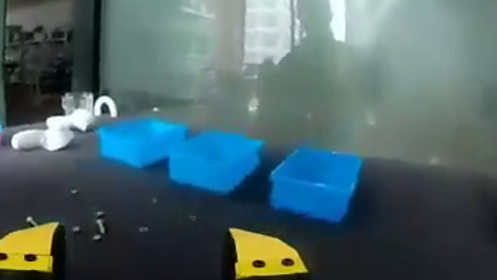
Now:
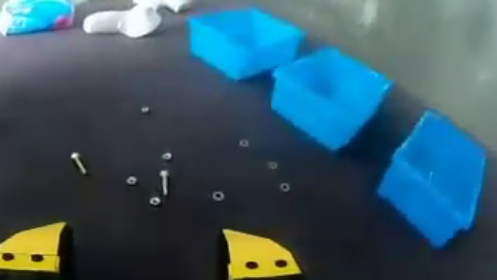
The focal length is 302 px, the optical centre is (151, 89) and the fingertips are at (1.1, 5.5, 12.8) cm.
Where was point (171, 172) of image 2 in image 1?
[105, 221]
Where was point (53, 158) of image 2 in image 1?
[12, 222]
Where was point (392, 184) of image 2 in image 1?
[281, 192]
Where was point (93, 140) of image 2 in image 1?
[39, 210]
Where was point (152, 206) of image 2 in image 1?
[95, 241]
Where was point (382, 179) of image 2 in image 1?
[271, 197]
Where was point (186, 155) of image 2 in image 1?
[114, 211]
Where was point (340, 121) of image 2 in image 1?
[228, 173]
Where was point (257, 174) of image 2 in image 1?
[170, 214]
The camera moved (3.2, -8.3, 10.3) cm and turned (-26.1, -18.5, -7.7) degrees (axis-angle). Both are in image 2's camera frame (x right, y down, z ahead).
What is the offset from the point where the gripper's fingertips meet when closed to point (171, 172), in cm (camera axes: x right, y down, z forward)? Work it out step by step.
Match in image 1: (105, 221)
Lens distortion: too large to triangulate
Estimated depth: about 27.1 cm
Right of the camera: about 1.8 cm
Down from the camera: about 7.8 cm
Offset = (right, down, depth) - fingertips = (1.8, 7.8, 27.1) - (1.1, 5.5, 12.8) = (0.7, 2.3, 14.3) cm
Between the fingers? no
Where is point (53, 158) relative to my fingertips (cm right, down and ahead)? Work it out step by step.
Match in image 1: (12, 222)
Lens distortion: too large to triangulate
Estimated depth: about 27.7 cm
Right of the camera: about -9.6 cm
Down from the camera: about 6.8 cm
Offset = (right, down, depth) - fingertips = (-9.6, 6.8, 27.7) - (1.1, 5.5, 12.8) = (-10.7, 1.3, 14.9) cm
Between the fingers? no
